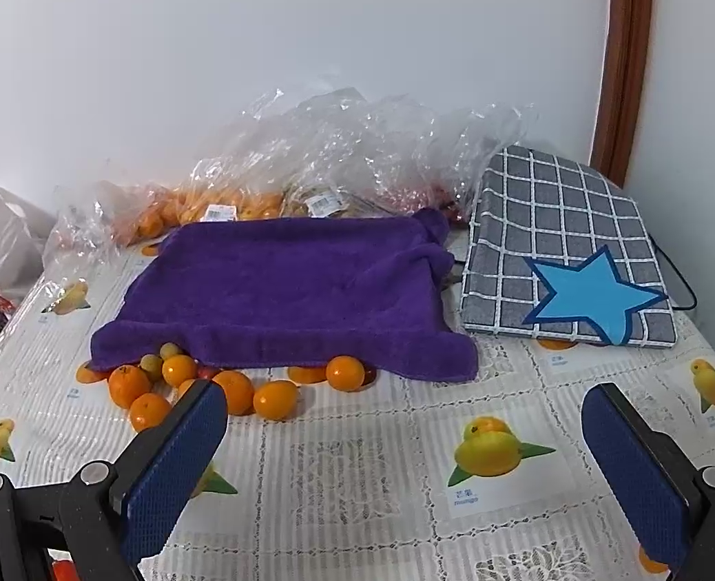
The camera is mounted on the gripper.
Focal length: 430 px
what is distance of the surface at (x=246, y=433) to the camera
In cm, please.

Approximately 34.0 centimeters

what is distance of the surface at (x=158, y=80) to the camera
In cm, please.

Approximately 57.2 centimeters

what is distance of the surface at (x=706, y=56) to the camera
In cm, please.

Approximately 35.6 centimeters

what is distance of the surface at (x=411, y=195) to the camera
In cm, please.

Approximately 56.2 centimeters

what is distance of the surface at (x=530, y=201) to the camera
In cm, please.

Approximately 51.4 centimeters

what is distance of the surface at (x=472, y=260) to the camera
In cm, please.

Approximately 46.9 centimeters

